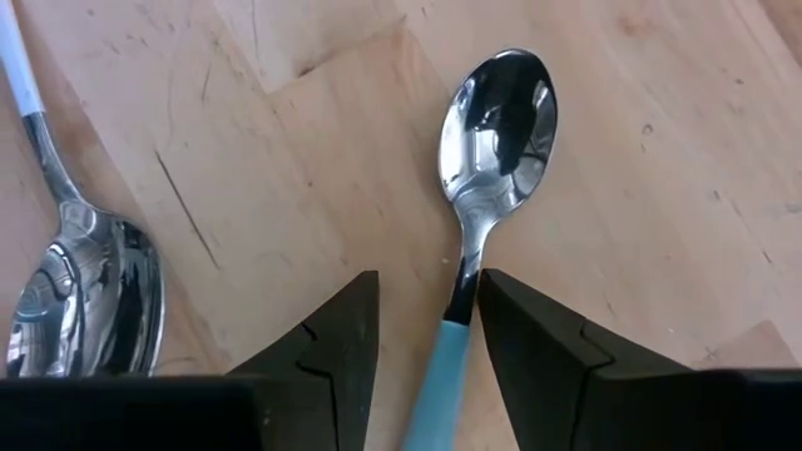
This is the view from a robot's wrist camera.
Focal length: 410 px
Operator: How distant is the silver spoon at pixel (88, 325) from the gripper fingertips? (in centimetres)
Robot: 8.3
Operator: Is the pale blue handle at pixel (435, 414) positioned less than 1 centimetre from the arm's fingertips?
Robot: no
